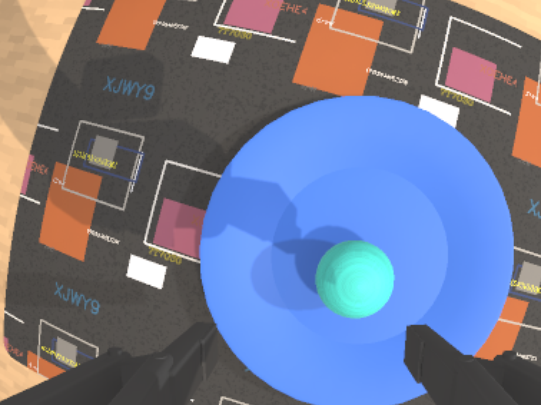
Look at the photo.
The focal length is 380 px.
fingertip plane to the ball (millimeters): 69
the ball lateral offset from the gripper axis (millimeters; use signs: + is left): -25
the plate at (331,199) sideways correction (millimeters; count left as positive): -15
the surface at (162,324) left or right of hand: left
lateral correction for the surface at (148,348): left
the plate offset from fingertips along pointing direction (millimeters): 118
